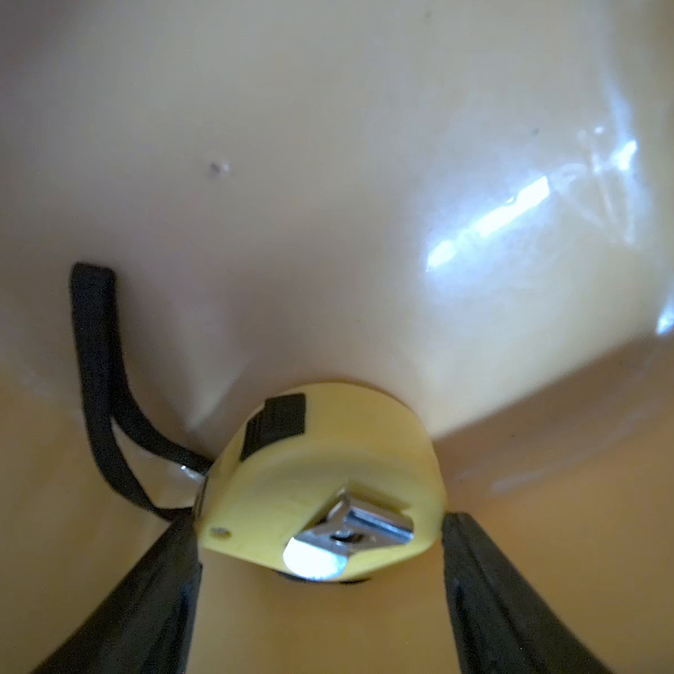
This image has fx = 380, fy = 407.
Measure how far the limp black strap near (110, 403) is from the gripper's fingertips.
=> About 60 mm.
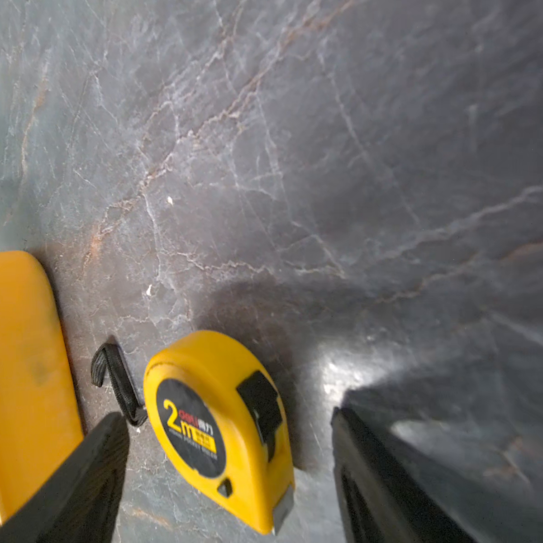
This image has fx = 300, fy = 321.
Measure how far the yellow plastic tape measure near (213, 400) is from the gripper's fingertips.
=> About 11 mm.
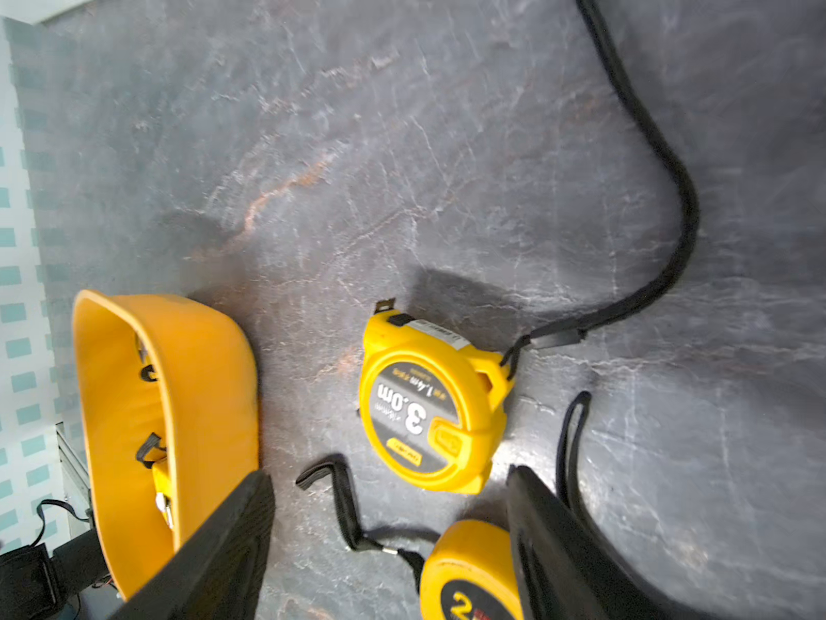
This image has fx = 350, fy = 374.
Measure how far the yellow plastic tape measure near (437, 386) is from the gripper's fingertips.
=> About 43 mm.
